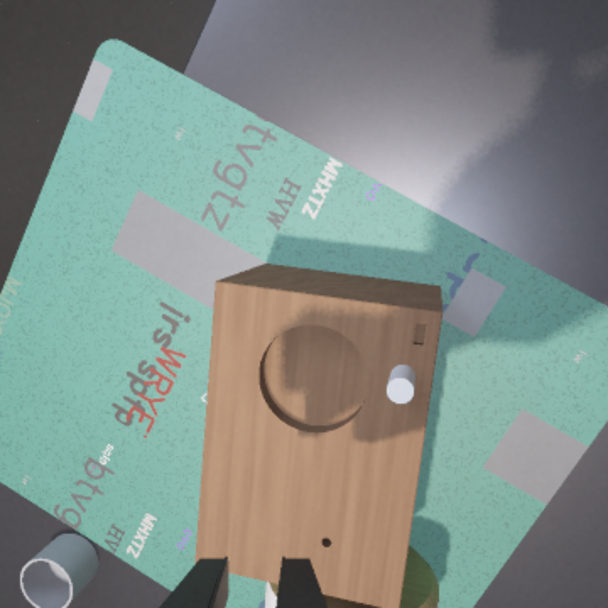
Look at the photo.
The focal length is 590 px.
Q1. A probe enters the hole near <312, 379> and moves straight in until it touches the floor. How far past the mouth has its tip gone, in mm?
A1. Approx. 8mm.

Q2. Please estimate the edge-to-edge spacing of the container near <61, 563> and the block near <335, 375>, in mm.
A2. Approx. 113mm.

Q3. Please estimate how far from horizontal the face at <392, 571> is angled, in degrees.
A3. Approx. 0 degrees.

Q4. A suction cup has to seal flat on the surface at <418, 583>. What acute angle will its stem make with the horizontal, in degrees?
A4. Approx. 0 degrees.

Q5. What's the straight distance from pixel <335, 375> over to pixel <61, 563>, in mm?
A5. Approx. 223mm.

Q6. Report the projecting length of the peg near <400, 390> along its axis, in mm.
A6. Approx. 19mm.

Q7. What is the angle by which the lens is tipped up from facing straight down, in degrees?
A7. Approx. 16 degrees.

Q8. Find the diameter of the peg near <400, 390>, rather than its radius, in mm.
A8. Approx. 10mm.

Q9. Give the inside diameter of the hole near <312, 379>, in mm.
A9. Approx. 47mm.

